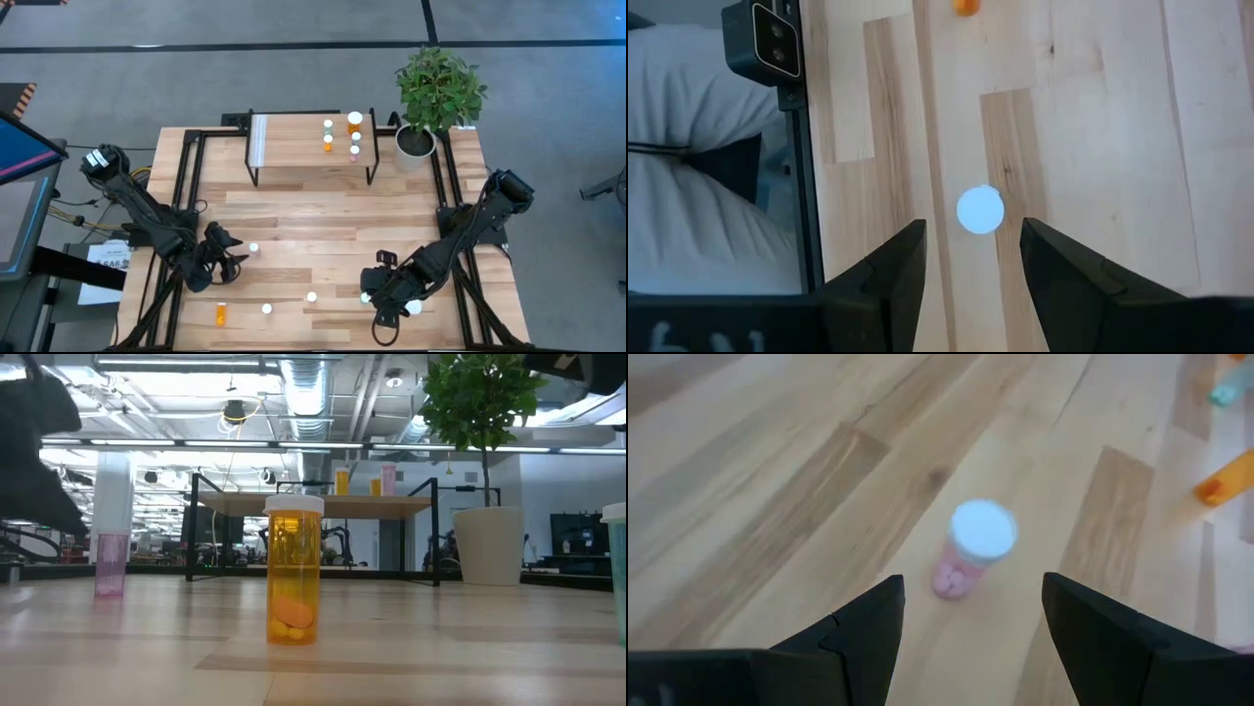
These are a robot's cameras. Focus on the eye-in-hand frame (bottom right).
Operator: Along the tool's pointing axis, how far past the tip is the upright pink bottle at (969, 549), in mm? Number only.
Robot: 14
Operator: In the wrist cam view, is the upright pink bottle at (969, 549) up or down from where the gripper points, and by how much, in mm?
Robot: up: 8
